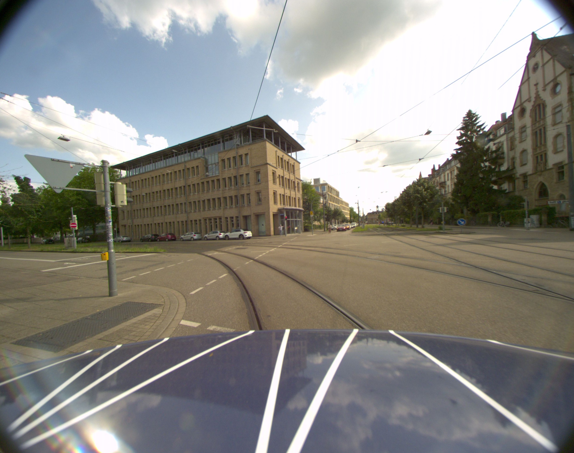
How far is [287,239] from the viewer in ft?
82.5

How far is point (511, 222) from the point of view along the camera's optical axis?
85.7ft

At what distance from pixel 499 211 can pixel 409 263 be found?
38.9 metres

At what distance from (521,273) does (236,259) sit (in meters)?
10.8

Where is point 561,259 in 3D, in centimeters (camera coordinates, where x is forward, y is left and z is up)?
(713, -969, -110)

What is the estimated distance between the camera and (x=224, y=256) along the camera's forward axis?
12.4m

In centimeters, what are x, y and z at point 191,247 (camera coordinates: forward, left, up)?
(1941, 931, -184)

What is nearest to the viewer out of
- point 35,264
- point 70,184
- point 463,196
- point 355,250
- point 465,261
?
point 70,184

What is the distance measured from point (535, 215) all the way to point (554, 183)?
8.00 metres

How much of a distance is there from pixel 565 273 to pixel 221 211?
35514mm

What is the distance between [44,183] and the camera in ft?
13.8

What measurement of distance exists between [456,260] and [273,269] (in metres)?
7.25

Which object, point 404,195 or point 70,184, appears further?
point 404,195

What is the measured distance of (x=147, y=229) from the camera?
44852 mm

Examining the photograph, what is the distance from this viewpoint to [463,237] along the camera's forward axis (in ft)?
54.3

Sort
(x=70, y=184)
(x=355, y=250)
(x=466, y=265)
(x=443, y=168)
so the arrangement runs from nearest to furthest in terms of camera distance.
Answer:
1. (x=70, y=184)
2. (x=466, y=265)
3. (x=355, y=250)
4. (x=443, y=168)

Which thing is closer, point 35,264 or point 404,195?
point 35,264

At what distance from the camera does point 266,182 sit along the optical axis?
102 feet

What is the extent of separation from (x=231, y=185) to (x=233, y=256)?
25.8 m

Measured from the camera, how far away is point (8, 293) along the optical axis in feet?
20.5

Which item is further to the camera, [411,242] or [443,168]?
[443,168]

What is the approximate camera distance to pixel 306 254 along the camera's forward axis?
37.2ft

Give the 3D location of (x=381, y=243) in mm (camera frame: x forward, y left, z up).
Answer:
(14862, -6861, -1067)
